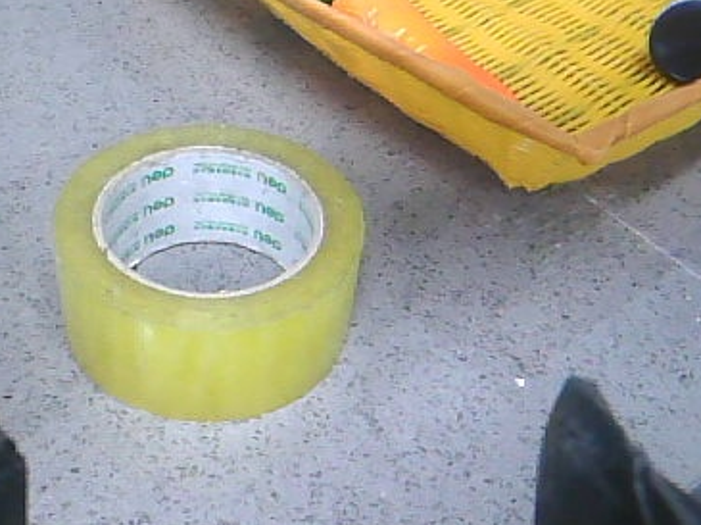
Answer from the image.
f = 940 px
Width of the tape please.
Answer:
0.100 m.
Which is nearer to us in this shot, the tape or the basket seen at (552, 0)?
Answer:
The tape.
